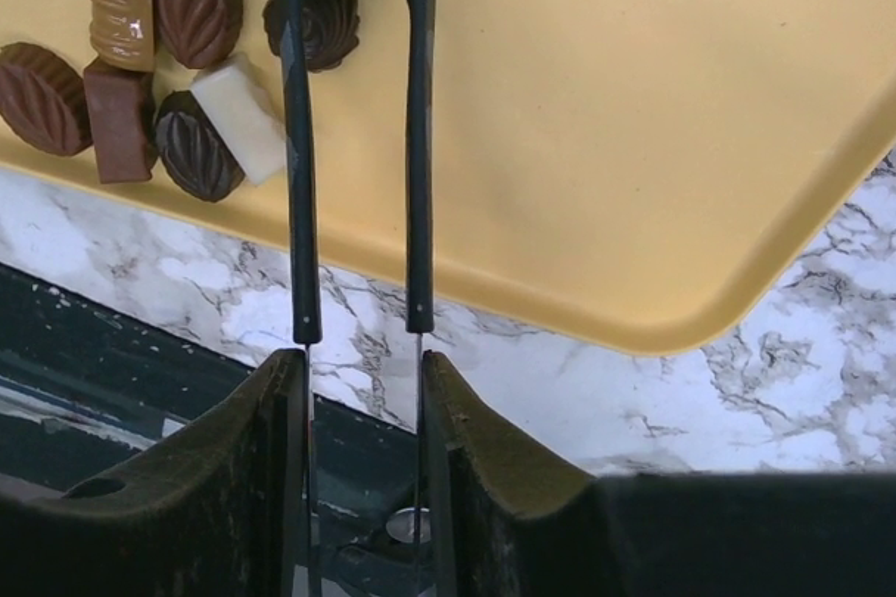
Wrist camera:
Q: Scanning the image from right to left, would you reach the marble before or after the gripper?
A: Before
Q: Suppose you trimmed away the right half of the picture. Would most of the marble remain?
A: No
